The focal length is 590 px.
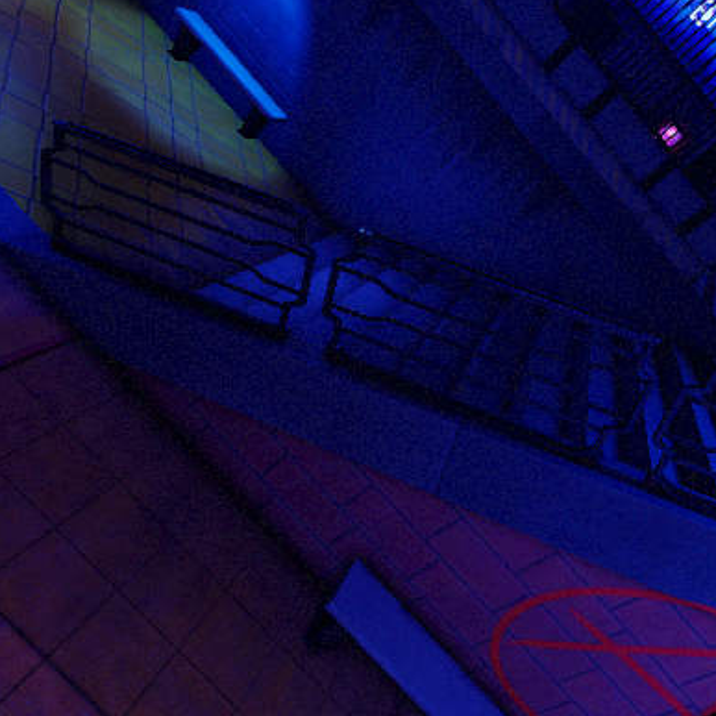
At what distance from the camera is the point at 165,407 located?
20.6 ft

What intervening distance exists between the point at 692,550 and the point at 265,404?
3977mm

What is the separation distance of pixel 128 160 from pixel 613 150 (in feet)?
24.4

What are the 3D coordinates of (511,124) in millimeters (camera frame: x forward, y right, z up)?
(9971, 2643, 3944)

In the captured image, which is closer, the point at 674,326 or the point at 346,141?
the point at 674,326

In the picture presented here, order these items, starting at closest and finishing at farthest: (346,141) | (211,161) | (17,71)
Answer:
(17,71) → (211,161) → (346,141)

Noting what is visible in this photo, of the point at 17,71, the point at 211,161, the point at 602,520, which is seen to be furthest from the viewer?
the point at 211,161

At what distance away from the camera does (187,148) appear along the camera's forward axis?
9.74 meters

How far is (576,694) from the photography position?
5.64 m

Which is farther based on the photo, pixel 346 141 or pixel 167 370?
pixel 346 141

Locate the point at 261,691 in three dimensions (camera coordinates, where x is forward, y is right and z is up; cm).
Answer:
(521, -82, -293)

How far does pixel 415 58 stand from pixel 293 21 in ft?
7.65

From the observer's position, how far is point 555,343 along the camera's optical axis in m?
8.94

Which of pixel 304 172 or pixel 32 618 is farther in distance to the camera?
pixel 304 172

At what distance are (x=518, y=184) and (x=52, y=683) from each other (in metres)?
9.41

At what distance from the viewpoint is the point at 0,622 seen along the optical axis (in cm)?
432

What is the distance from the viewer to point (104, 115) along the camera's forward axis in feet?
28.7

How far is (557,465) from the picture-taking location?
483 cm

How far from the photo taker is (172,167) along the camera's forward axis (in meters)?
5.41

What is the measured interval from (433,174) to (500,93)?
174cm

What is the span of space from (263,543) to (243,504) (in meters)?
0.46

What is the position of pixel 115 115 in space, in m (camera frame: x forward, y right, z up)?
(8.93, -3.41, 3.45)

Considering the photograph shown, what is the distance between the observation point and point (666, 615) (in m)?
4.97
